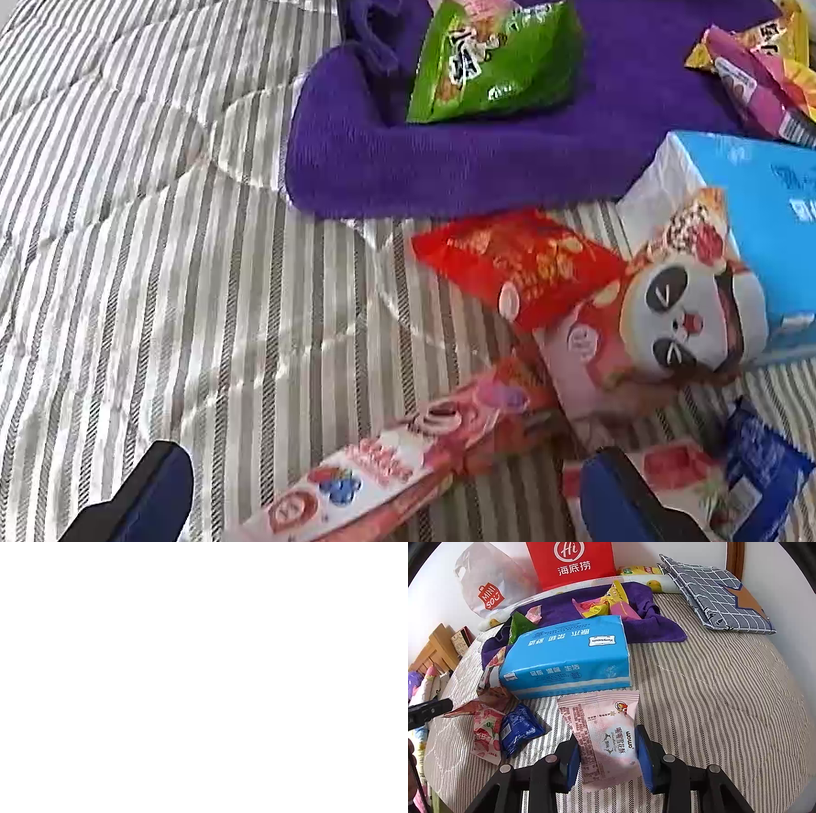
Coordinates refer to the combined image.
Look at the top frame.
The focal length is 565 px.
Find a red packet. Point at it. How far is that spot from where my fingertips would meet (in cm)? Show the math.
Where the fingertips would meet: at (385, 447), depth ~ 13.1 cm
Red packet: at (514, 264), depth ~ 18.0 cm
Forward = object depth - fingertip depth = 18.0 - 13.1 = 4.9 cm
Right of the fingertips ~ 4.2 cm
Down from the fingertips ~ -4.7 cm
Straight-line distance = sqrt(forward**2 + right**2 + down**2) = sqrt(4.9**2 + 4.2**2 + (-4.7)**2) = 8.0 cm
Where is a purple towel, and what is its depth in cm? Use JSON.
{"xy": [651, 43], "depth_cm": 31.0}
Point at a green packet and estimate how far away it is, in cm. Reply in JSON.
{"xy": [491, 63], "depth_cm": 23.0}
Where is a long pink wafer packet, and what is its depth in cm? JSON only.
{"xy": [393, 473], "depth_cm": 14.3}
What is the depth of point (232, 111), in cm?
25.5
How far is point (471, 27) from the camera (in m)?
0.233
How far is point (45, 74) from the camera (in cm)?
26.3
